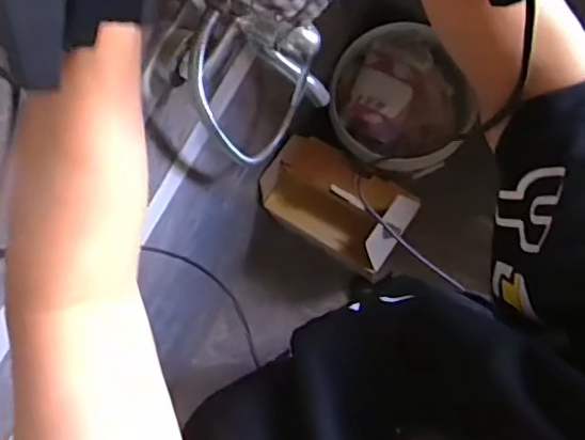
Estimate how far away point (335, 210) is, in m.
1.235
